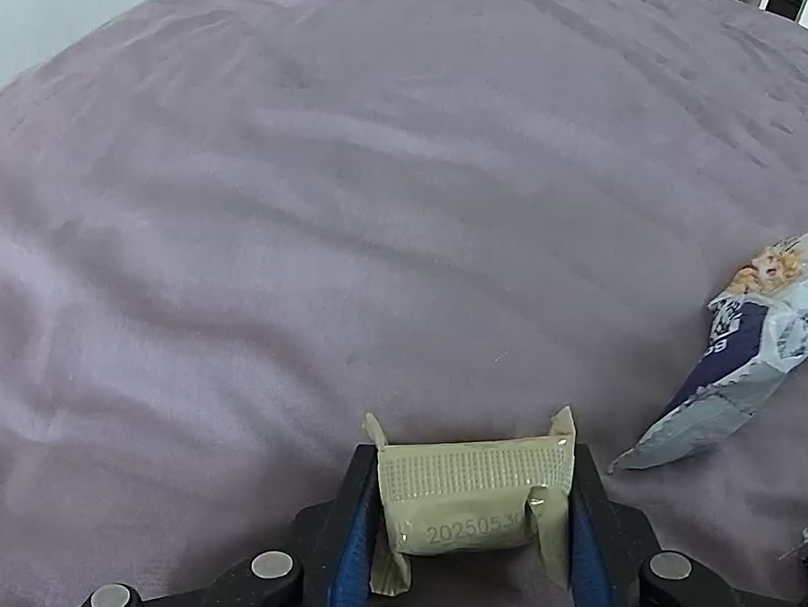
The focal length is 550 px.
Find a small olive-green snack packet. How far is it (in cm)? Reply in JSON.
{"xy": [446, 497], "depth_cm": 9.4}
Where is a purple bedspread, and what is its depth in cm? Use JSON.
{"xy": [446, 185], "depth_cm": 19.0}
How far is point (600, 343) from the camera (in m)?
0.154
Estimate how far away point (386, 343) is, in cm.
13.9
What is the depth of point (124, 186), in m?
0.165
